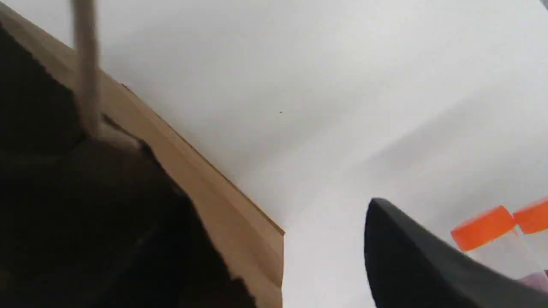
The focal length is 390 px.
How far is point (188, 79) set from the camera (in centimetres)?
36.7

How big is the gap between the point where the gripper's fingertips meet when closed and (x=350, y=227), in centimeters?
24.3

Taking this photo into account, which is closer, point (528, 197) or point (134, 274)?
point (134, 274)

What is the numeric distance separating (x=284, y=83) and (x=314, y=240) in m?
0.146

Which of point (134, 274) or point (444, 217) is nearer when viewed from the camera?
point (134, 274)

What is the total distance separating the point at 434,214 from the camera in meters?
0.352

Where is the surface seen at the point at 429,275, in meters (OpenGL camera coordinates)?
(0.029, -0.028, -0.076)

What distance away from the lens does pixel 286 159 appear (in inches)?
14.05

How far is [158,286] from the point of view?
93 mm

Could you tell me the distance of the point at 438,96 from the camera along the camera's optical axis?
1.217 ft

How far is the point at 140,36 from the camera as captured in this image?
1.218 feet

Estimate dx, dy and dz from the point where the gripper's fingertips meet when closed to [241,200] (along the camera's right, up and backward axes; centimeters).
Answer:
(-3.3, -3.1, -22.5)

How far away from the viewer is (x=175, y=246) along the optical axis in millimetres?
104

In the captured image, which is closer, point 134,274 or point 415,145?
point 134,274

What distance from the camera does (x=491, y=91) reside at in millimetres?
373

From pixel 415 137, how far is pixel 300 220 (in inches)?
5.20

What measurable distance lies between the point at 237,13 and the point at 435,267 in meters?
0.339

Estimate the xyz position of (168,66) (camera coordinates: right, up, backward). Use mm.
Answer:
(-103, 62, -368)

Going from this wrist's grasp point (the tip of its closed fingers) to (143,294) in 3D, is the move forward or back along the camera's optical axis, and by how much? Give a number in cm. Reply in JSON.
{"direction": "back", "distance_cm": 3.8}

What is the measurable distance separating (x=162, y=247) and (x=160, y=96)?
28.7 centimetres

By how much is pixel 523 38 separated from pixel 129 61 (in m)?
0.381

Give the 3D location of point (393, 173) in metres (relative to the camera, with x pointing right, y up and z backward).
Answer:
(0.106, -0.038, -0.358)

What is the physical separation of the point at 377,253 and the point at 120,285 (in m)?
0.067

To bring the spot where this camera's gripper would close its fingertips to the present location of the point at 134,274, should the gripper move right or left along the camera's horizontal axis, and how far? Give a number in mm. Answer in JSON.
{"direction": "left", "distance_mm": 29}

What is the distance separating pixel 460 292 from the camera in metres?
0.067
